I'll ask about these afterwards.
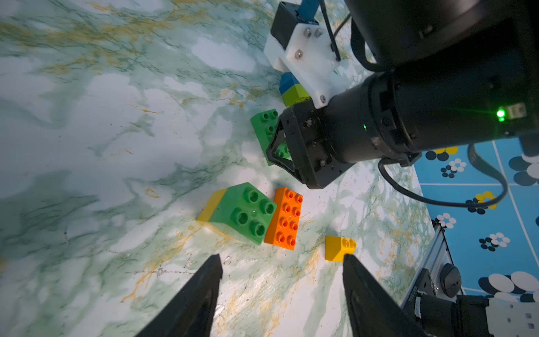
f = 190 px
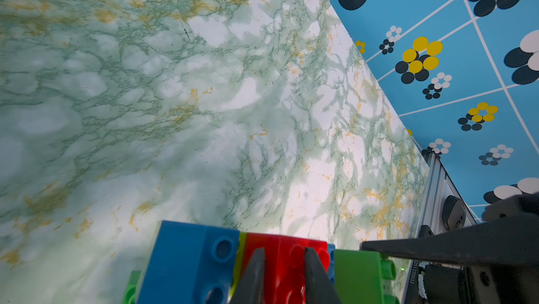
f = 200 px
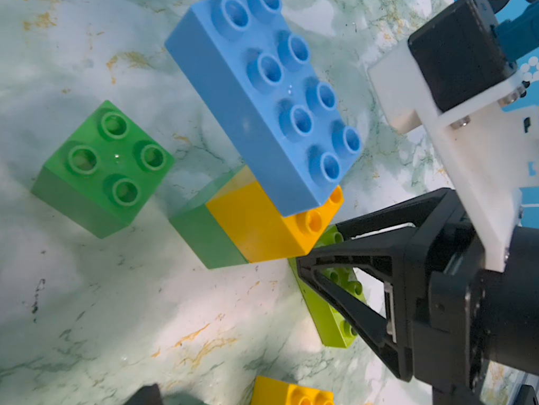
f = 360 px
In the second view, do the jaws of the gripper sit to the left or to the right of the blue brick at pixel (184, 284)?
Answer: right
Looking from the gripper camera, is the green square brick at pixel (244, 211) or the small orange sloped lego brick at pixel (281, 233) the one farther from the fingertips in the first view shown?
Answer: the small orange sloped lego brick
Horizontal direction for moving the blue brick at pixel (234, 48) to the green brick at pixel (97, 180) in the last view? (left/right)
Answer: left
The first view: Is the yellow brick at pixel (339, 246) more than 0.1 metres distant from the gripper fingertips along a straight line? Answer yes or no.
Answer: yes
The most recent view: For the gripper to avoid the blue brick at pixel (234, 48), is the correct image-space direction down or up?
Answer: down
